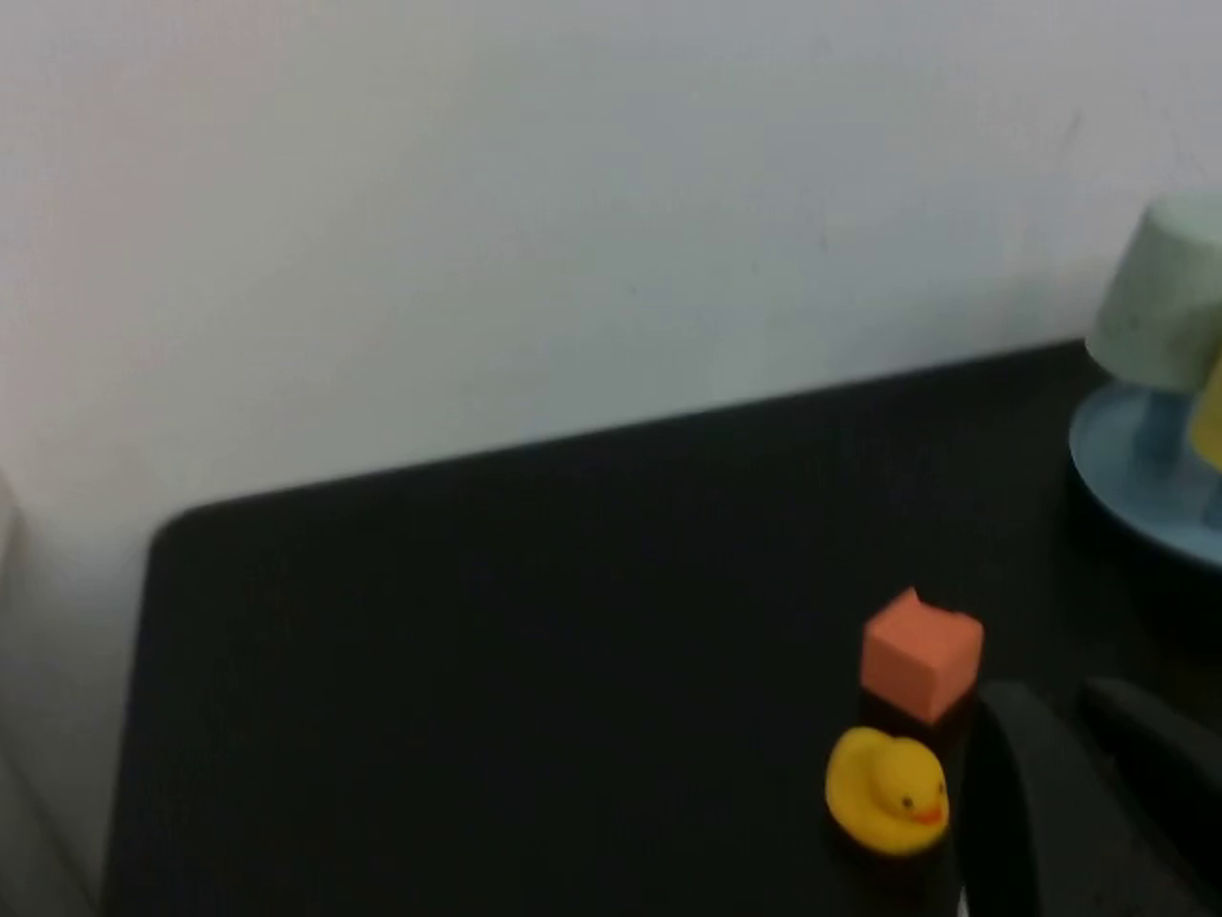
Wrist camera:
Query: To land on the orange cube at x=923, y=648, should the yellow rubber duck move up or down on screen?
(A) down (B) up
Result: B
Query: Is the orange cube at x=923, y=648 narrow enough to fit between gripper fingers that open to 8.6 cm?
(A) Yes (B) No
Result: A
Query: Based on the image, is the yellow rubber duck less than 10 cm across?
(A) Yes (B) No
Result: A
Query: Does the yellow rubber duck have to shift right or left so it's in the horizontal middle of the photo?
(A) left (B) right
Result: A
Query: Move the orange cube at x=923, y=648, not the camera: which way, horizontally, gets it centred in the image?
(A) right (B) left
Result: B
